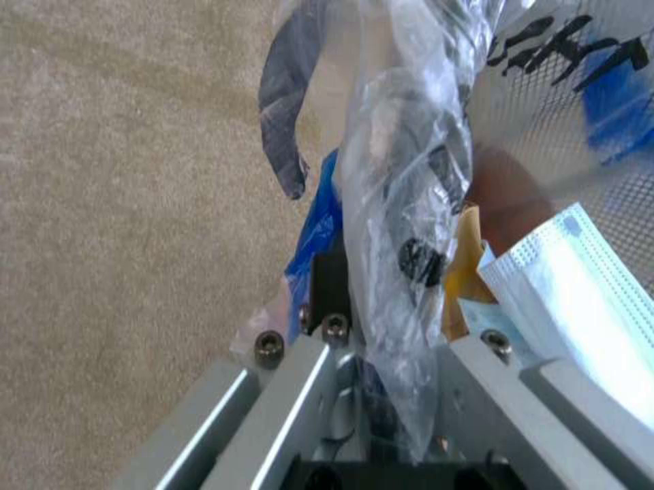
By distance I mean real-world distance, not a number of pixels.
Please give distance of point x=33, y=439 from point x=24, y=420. roughly 0.6 in
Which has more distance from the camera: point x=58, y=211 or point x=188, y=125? Farther: point x=188, y=125
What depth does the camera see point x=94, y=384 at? About 13.4 in from the camera.
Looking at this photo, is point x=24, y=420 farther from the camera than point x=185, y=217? No
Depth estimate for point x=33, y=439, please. Maybe 12.2 in.
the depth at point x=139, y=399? The depth is 13.9 in.
